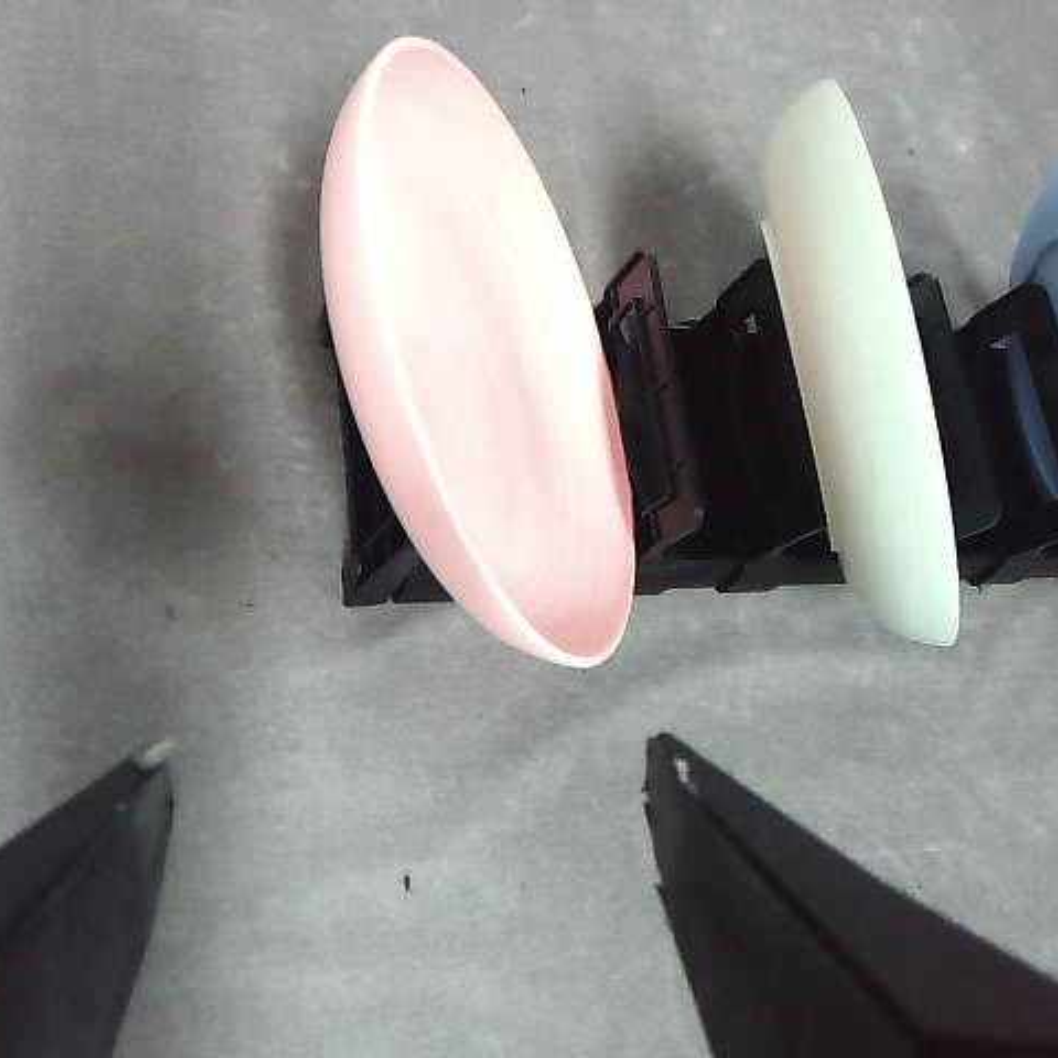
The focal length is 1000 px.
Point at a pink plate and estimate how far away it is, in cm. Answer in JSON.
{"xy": [470, 358], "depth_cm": 33.1}
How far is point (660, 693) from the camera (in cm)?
39.9
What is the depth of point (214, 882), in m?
0.330
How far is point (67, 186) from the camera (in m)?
0.394
